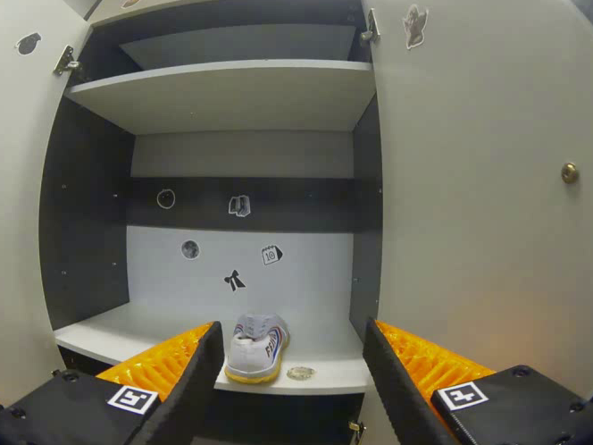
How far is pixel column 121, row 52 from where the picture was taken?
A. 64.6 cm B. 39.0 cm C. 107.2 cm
B. 39.0 cm
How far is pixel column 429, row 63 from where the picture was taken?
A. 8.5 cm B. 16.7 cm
B. 16.7 cm
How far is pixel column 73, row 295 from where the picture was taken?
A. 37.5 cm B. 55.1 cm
A. 37.5 cm
